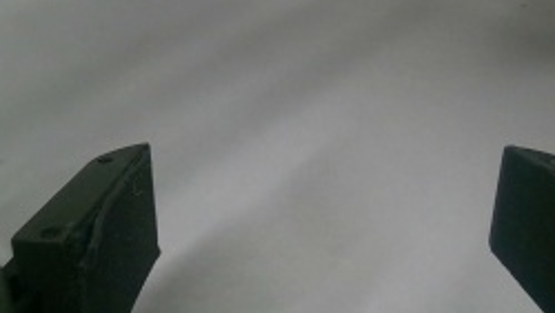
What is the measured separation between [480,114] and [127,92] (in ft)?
0.604

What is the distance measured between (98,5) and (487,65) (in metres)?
0.226

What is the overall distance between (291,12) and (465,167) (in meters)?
0.137

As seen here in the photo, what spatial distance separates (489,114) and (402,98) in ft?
0.150

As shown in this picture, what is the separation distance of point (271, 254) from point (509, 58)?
18.4 centimetres

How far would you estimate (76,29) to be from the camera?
269 mm

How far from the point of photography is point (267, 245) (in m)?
0.207

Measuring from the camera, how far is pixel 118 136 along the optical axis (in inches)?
9.15

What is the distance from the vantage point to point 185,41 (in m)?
0.271

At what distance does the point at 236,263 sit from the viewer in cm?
20.1

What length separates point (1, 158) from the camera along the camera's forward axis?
220mm

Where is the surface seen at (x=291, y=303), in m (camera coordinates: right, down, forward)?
(0.006, 0.059, 0.193)

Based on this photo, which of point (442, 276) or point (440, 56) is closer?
point (442, 276)

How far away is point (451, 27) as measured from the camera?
29.4 centimetres

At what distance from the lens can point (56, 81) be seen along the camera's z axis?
248 mm

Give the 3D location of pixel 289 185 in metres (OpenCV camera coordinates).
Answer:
(0.006, 0.014, 0.224)

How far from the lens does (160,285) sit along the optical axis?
194 millimetres

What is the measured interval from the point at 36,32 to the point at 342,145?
178 mm

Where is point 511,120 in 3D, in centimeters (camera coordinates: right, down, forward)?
(12.2, -1.8, 25.2)
